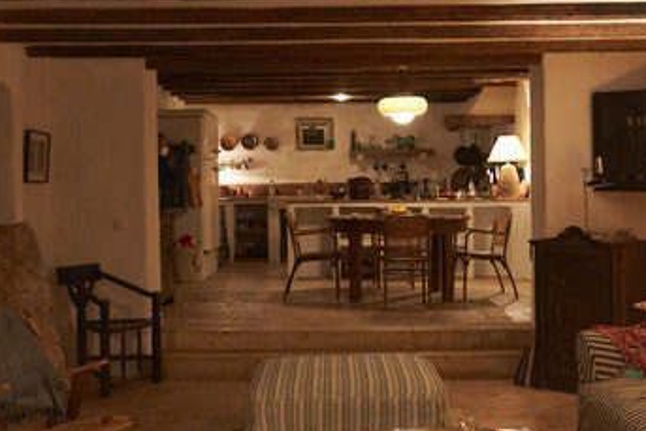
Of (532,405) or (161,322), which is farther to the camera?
(161,322)

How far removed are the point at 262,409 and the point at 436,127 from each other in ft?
30.8

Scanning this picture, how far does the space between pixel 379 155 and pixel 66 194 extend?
6.90m

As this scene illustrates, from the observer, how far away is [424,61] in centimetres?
755

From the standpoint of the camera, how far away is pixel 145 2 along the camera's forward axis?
5685 millimetres

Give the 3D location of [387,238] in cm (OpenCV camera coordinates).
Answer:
(60, 21, 847)

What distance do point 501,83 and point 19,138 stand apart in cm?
616

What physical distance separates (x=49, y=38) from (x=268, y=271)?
6.00m

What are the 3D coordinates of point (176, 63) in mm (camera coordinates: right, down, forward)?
(-1221, -1270, 7517)

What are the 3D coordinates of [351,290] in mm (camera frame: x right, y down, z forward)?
(277, 733, 8937)

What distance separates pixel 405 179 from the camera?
13.3 meters

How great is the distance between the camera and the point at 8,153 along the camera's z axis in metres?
6.74

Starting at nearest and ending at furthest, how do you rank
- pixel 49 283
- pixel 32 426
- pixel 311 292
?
1. pixel 32 426
2. pixel 49 283
3. pixel 311 292

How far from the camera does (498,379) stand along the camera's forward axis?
282 inches

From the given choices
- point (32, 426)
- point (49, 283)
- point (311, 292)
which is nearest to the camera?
point (32, 426)

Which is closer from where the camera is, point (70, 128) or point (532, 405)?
point (532, 405)

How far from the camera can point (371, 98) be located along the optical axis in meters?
13.3

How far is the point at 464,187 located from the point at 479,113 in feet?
5.05

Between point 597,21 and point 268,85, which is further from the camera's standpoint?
point 268,85

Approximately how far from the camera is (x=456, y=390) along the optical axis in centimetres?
679

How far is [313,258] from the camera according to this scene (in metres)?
8.97

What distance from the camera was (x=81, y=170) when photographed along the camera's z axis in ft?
24.9

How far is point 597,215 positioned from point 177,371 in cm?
370
